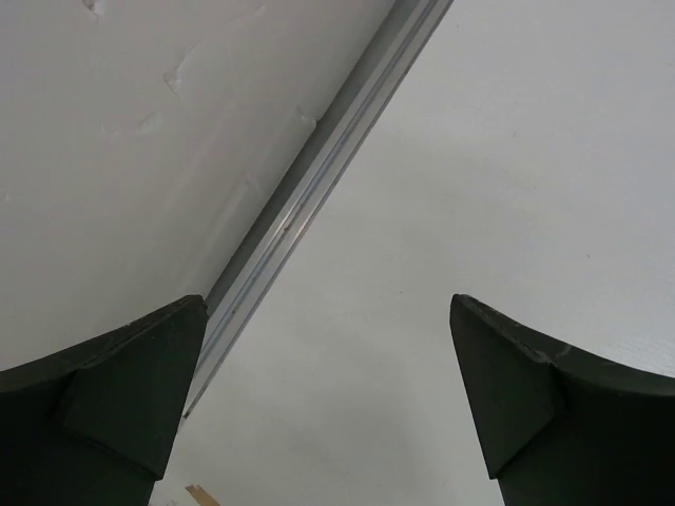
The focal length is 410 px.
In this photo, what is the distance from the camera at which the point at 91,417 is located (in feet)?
0.276

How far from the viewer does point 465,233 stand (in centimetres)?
27.2

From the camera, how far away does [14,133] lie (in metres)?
0.212

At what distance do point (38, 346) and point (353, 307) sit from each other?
8.35 inches

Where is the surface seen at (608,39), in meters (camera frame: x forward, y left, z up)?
(0.294, -0.193, 0.158)

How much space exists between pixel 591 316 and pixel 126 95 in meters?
0.306

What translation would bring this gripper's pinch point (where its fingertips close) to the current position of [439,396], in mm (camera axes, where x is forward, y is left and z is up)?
(90, -63, -64)

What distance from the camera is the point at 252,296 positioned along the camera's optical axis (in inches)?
12.62

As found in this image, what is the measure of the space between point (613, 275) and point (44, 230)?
33.6cm

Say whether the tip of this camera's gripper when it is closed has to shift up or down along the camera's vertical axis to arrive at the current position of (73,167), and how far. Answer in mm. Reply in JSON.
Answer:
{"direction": "up", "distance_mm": 71}

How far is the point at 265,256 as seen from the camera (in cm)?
34.1

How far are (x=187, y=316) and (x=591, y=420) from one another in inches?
4.52

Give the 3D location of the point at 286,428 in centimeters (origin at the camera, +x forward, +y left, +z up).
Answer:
(26.1, 3.4, -10.8)

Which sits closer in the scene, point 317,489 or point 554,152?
point 317,489

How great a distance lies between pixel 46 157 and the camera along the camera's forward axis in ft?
0.754

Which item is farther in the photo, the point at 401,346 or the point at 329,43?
the point at 329,43

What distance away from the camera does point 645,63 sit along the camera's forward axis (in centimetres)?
27.9

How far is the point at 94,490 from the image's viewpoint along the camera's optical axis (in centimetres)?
8.6

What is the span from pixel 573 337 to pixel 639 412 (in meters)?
0.198

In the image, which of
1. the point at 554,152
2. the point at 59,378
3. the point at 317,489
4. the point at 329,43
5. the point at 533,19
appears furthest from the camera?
the point at 329,43

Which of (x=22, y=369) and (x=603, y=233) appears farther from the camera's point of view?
(x=603, y=233)

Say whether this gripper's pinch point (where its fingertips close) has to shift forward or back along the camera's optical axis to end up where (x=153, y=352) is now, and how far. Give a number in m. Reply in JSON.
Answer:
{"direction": "back", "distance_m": 0.038}

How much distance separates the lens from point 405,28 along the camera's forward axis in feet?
1.260

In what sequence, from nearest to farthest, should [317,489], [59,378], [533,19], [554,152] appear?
[59,378] → [317,489] → [554,152] → [533,19]

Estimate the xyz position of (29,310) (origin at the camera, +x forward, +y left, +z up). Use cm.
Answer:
(25.7, 19.6, -3.2)

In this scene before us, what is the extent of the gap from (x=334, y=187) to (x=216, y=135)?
0.103 m

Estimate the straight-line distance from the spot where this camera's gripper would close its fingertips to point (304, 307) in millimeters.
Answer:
142
